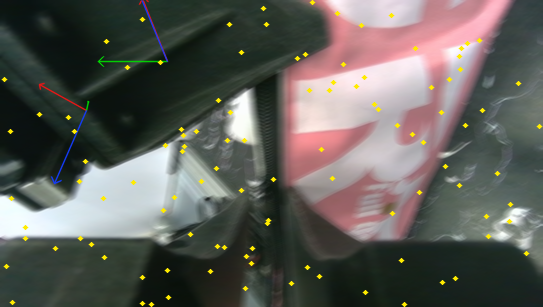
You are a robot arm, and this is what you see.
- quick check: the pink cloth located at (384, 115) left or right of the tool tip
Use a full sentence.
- The pink cloth located at (384, 115) is positioned to the gripper's right.
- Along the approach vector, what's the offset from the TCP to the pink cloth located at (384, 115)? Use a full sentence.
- The along-axis distance from the fingertips to the pink cloth located at (384, 115) works out to 2.1 centimeters.
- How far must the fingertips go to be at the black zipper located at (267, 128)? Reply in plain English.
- Straight-line range from the fingertips to the black zipper located at (267, 128): 4.4 centimeters.
